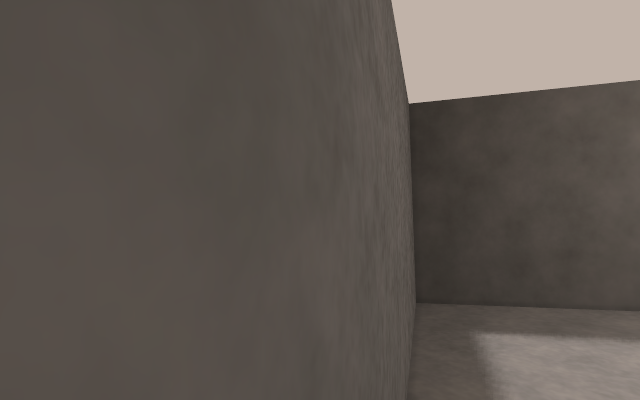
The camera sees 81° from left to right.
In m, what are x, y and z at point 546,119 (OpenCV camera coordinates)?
(1.664, -0.591, 2.753)

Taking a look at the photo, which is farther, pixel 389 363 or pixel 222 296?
pixel 389 363

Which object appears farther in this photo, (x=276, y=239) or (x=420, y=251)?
(x=420, y=251)

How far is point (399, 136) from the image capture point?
1.68 metres

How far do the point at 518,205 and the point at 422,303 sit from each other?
1.04 m

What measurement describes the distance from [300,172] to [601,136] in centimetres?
311.2

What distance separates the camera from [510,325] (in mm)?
2377

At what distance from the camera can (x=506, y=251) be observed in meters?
2.82

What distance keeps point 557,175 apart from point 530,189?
203 mm

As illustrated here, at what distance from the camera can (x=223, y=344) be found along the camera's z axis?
19.4cm

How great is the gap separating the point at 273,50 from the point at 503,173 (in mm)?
2923

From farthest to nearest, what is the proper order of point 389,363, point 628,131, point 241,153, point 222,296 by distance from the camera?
point 628,131, point 389,363, point 241,153, point 222,296

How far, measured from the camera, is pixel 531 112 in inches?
109.47

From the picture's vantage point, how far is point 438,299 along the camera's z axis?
294.5 centimetres

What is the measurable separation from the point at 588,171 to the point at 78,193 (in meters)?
3.25

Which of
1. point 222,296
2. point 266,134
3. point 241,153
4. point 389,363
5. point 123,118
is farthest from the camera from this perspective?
point 389,363

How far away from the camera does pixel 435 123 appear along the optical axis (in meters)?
2.96

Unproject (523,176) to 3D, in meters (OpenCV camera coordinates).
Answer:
(1.515, -0.175, 2.791)

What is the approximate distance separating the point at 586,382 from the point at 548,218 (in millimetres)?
1410

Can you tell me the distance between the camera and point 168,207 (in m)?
0.16

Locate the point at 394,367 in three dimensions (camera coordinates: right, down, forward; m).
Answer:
(0.214, 0.481, 1.077)

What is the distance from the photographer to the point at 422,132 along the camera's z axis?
2.99 meters

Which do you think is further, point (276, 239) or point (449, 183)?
point (449, 183)
